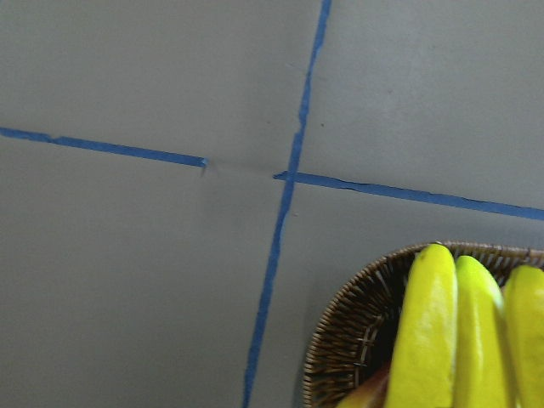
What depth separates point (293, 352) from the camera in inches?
14.08

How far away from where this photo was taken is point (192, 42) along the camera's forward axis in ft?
1.421

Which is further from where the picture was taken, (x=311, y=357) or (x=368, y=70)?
(x=368, y=70)

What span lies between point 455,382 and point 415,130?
0.755 ft

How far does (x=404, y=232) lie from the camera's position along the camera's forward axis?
14.43 inches

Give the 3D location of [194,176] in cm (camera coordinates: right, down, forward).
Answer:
(-8.1, -2.7, 40.2)

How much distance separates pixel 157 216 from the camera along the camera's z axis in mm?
399

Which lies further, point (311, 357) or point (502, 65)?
point (502, 65)

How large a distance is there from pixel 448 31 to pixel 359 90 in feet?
0.359

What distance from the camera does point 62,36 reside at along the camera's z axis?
1.496ft

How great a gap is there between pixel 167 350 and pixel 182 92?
0.865ft

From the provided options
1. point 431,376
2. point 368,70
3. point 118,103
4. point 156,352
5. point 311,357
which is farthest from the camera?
point 118,103

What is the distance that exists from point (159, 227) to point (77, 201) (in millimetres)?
95

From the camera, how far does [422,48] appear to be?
1.310 feet

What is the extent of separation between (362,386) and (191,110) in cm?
30.8

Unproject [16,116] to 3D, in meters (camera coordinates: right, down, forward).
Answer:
(-0.289, -0.098, 0.442)

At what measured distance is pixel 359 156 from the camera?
0.385 m

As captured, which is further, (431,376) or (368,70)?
(368,70)

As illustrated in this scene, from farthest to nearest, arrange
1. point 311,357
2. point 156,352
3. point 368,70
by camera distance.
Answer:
point 368,70
point 156,352
point 311,357

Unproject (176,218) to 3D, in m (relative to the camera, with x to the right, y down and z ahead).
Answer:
(-0.097, 0.015, 0.396)

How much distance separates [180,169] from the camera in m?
0.405

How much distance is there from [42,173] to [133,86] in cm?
13.6

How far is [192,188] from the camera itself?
40.0 cm
